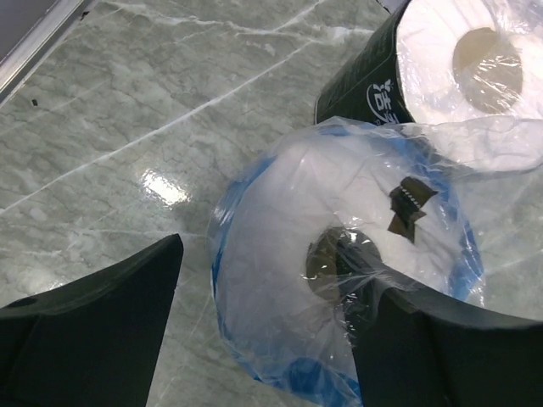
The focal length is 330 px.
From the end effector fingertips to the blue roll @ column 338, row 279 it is 4.0 centimetres.
